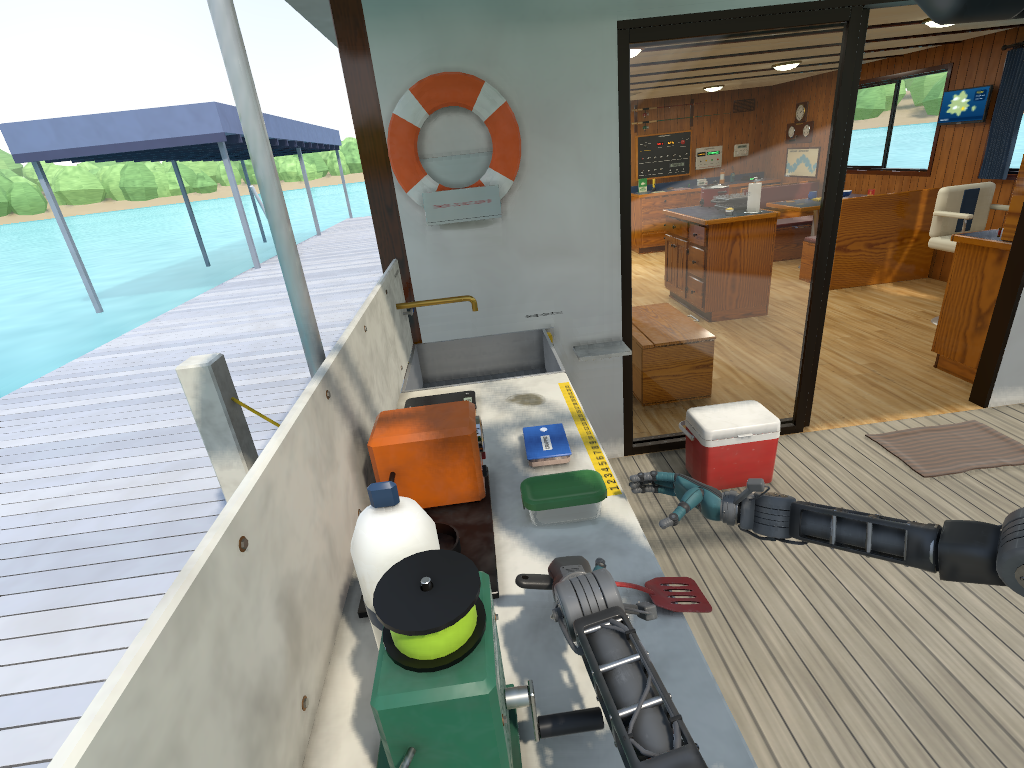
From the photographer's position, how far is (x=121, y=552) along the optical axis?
279.6cm

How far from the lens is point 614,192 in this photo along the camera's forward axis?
7.645 feet

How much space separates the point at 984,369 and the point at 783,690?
247.0 centimetres

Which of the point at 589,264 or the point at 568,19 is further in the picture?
the point at 589,264

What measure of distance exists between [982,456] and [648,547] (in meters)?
2.585

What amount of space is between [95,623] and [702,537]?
8.917ft

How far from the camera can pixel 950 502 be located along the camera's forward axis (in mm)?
2292

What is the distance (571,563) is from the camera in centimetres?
80.2

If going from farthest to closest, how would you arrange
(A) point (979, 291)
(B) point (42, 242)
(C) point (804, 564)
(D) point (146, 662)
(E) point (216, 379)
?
(B) point (42, 242) > (A) point (979, 291) > (E) point (216, 379) > (C) point (804, 564) > (D) point (146, 662)

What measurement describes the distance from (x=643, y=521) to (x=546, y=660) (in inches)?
67.11

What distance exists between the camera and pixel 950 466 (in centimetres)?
250.9

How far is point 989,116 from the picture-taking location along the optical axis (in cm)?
453.7

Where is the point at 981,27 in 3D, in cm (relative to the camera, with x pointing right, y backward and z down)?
(360.1, -401.7, -273.4)

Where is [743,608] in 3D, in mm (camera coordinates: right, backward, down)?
(837, -1894, 812)

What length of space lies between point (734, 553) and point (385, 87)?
7.725 feet

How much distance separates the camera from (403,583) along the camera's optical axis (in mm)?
544

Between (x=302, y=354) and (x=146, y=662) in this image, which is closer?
(x=146, y=662)

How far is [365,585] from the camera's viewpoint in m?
0.663

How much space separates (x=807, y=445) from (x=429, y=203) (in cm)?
229.6

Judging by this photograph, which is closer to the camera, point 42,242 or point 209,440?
point 209,440

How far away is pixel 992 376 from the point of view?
2.893m

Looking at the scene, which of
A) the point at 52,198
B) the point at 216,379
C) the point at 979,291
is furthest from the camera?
the point at 52,198

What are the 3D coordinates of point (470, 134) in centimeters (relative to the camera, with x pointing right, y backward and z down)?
(-17.3, -218.8, -104.3)
